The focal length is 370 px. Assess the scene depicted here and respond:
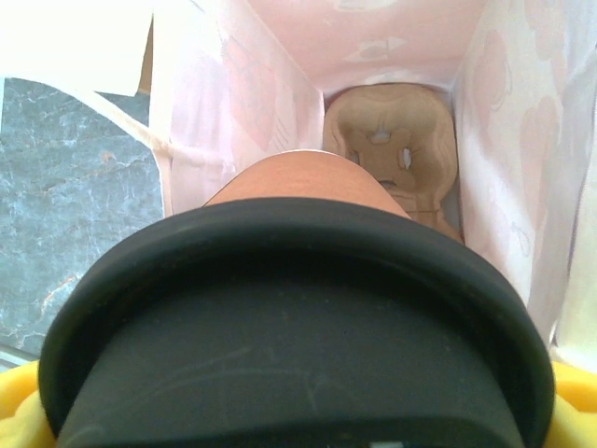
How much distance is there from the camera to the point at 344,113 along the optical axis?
29.8 cm

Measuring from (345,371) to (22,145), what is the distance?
0.563 m

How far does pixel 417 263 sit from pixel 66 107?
0.510 m

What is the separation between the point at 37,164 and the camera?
45.7 centimetres

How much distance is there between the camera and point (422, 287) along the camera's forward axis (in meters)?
0.062

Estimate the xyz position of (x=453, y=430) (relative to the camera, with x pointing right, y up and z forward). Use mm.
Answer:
(20, -27, 47)

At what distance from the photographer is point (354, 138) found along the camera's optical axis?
12.15 inches

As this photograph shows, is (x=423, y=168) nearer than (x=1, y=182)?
Yes

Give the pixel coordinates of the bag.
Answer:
[224,102]

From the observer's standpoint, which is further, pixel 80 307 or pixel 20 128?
pixel 20 128

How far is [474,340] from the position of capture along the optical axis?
62 mm

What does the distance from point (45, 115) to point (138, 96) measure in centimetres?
13.9

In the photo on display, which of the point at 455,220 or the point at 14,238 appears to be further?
the point at 14,238

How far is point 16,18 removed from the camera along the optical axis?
374 millimetres

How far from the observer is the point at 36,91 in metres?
0.451

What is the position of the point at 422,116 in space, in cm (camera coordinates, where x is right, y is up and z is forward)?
(9.5, 8.3, 28.9)

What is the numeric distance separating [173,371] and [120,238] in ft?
1.413

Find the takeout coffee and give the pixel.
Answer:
(303, 182)

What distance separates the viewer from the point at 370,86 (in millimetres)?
292

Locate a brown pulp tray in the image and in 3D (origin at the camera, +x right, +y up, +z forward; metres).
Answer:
(388, 139), at (0.072, 0.068, 0.305)
